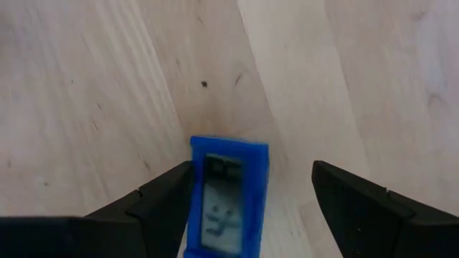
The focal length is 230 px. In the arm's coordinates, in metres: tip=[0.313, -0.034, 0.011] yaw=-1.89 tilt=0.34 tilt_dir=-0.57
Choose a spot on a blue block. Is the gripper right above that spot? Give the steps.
Blue block: pixel (226, 203)
Where the gripper would land: (252, 169)
Gap right in the image ≈ -0.012 m
Gap up in the image ≈ -0.015 m
Image right, in the arm's axes = (cos(yaw), sin(yaw)) = (cos(-1.89), sin(-1.89)) = (-0.314, -0.949)
Image up, in the arm's axes = (-sin(yaw), cos(yaw)) = (0.949, -0.314)
Move = gap right · image right + gap up · image up = -0.012 · (-0.314, -0.949) + (-0.015) · (0.949, -0.314) = (-0.010, 0.016) m
Goal = tip + move = (0.313, -0.034) + (-0.010, 0.016) = (0.303, -0.018) m
Distance to move = √((-0.010)² + 0.016²) = 0.019 m
Lined up (within 0.02 m)? 0.019 < 0.02, so yes
